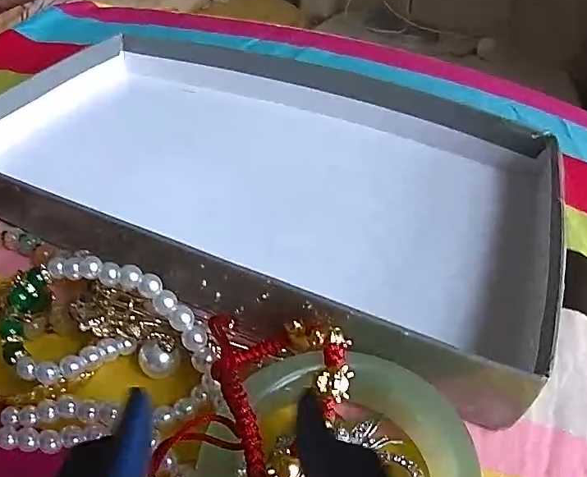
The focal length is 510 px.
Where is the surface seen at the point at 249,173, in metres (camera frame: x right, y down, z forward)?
(-0.021, -0.032, 0.245)

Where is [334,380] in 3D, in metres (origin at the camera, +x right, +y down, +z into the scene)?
(0.012, 0.039, 0.135)

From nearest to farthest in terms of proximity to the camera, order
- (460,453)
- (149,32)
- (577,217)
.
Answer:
1. (460,453)
2. (577,217)
3. (149,32)

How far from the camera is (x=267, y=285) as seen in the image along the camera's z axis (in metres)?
0.154

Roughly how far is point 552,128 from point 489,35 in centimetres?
75.9

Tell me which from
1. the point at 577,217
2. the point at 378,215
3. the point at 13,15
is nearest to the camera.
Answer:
the point at 378,215

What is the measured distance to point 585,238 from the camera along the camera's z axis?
235mm

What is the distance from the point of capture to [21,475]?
12.5cm

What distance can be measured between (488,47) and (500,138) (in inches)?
27.79

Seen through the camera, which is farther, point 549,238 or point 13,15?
point 13,15

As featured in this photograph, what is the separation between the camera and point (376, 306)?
18.6cm

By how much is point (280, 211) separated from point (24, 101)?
174mm

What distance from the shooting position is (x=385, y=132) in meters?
0.287

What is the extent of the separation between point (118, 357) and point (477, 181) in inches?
7.83

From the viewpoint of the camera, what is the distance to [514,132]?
0.257 meters

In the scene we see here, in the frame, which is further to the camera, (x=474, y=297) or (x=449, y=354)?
(x=474, y=297)

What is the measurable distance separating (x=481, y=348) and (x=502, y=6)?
3.236 ft

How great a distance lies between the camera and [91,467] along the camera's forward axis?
7.7 centimetres

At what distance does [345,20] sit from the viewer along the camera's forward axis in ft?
3.135

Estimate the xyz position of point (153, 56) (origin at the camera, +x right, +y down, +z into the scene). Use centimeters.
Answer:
(-9.3, -12.8, 32.5)

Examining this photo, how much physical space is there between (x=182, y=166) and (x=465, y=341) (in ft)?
0.513

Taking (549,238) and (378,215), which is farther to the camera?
(378,215)

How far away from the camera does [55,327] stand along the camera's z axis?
15.9 centimetres
